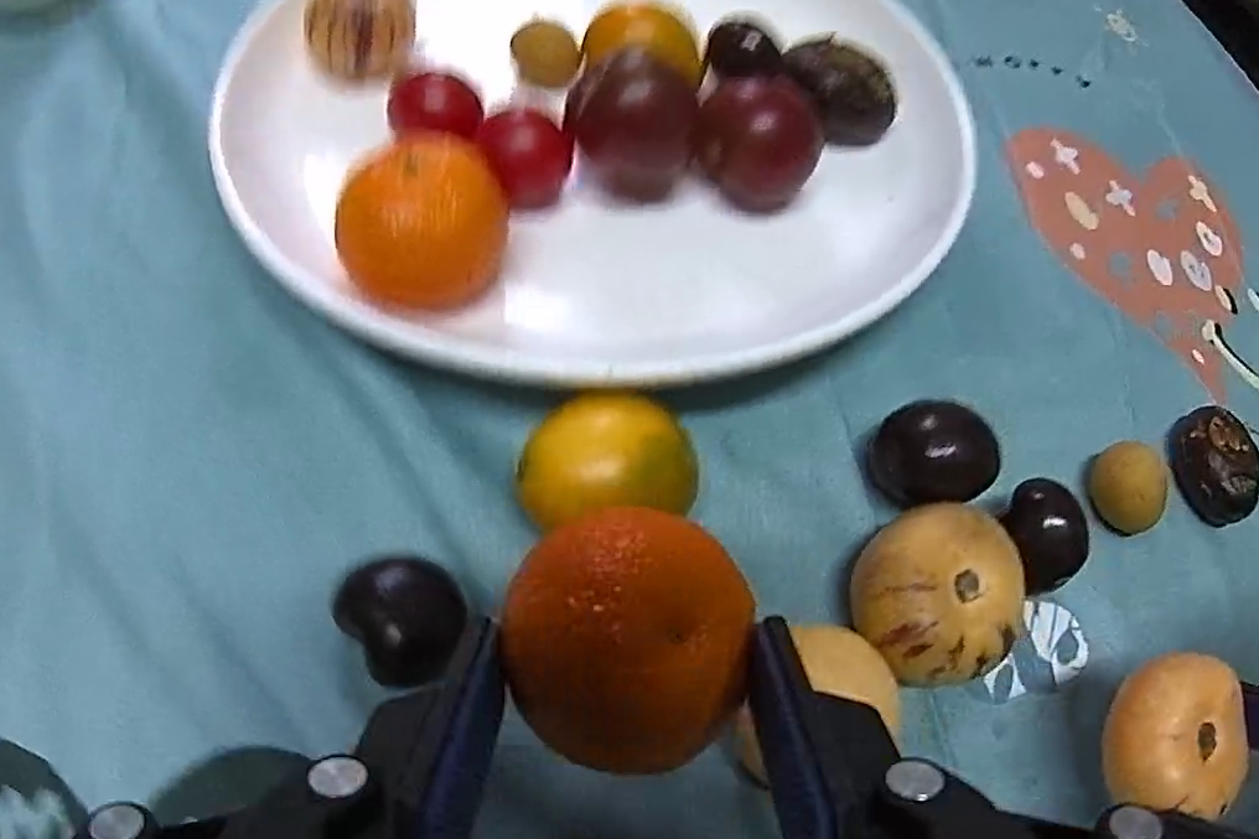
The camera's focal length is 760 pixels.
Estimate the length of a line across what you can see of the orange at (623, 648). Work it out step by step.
Physical size ≈ 4.3 cm
Endpoints: (608, 772), (641, 507)
Apparent size = sqrt((641 - 608)^2 + (772 - 507)^2) = 267 px
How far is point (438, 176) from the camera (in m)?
0.177
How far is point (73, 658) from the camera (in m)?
0.152
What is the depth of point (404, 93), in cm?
20.7
